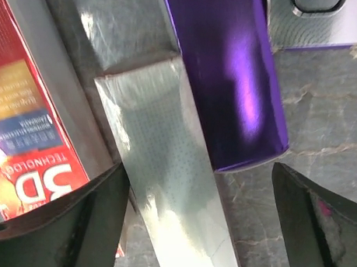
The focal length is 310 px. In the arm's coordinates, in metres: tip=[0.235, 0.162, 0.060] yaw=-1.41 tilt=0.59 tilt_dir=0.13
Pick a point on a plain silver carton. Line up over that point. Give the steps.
Plain silver carton: pixel (175, 188)
Spot straight below the gripper: (201, 169)
Gap right in the image ≈ -0.012 m
Gap up in the image ≈ -0.004 m
Image right, in the arm's axes = (cos(yaw), sin(yaw)) = (cos(-1.41), sin(-1.41)) = (0.160, -0.987)
Image up, in the arm's axes = (-sin(yaw), cos(yaw)) = (0.987, 0.160)
Move = gap right × image right + gap up × image up = -0.012 × (0.160, -0.987) + (-0.004) × (0.987, 0.160) = (-0.006, 0.011) m
Target = tip + move = (0.235, 0.162) + (-0.006, 0.011) = (0.229, 0.173) m
Distance to move = √((-0.006)² + 0.011²) = 0.013 m
Lined up to begin with (within 0.02 m)? 0.013 < 0.02, so yes
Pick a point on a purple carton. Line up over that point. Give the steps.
Purple carton: pixel (222, 41)
Spot straight below the gripper: (201, 169)
Gap right in the image ≈ 0.010 m
Gap up in the image ≈ 0.060 m
Image right, in the arm's axes = (cos(yaw), sin(yaw)) = (cos(-1.41), sin(-1.41)) = (0.160, -0.987)
Image up, in the arm's axes = (-sin(yaw), cos(yaw)) = (0.987, 0.160)
Move = gap right × image right + gap up × image up = 0.010 × (0.160, -0.987) + 0.060 × (0.987, 0.160) = (0.061, 0.000) m
Target = tip + move = (0.235, 0.162) + (0.061, 0.000) = (0.296, 0.162) m
Distance to move = √(0.061² + 0.000²) = 0.061 m
Lined up to begin with (within 0.02 m)? 0.061 ≥ 0.02, so no
